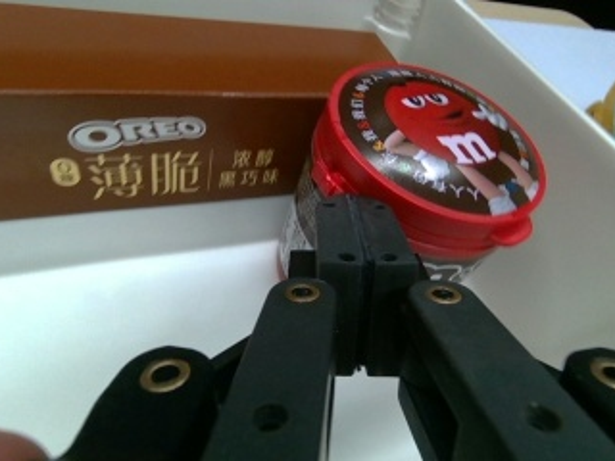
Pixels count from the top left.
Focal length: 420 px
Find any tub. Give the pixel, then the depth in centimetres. 433,156, 10 cm
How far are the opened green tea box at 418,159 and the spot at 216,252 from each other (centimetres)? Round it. The camera can't see the opened green tea box from here.
